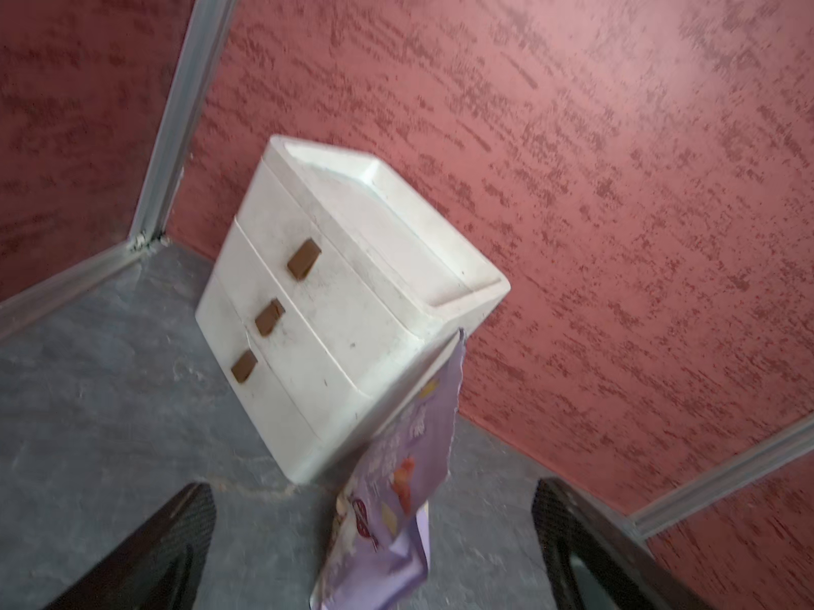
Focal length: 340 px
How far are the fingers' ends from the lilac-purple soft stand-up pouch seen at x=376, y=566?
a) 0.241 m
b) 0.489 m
a) 0.241 m
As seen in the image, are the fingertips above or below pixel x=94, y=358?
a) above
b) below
b) below
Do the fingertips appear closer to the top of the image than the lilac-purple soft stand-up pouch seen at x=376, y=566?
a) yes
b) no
a) yes
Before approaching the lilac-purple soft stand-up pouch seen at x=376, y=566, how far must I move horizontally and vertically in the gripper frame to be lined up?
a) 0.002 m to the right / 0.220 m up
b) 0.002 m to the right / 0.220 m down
b) 0.002 m to the right / 0.220 m down
